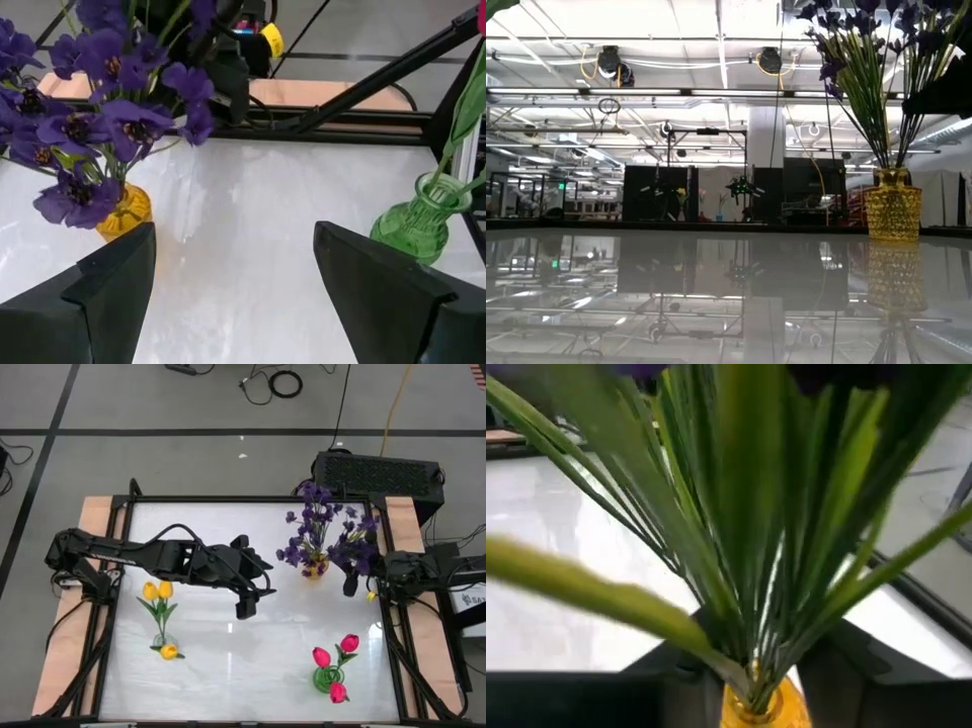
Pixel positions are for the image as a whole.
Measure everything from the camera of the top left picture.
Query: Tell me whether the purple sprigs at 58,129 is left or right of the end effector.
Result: Left.
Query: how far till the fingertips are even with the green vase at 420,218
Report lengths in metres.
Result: 0.21 metres.
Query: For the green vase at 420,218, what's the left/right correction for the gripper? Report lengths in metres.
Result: 0.22 metres to the right.
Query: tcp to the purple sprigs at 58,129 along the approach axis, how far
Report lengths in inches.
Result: 2 inches.
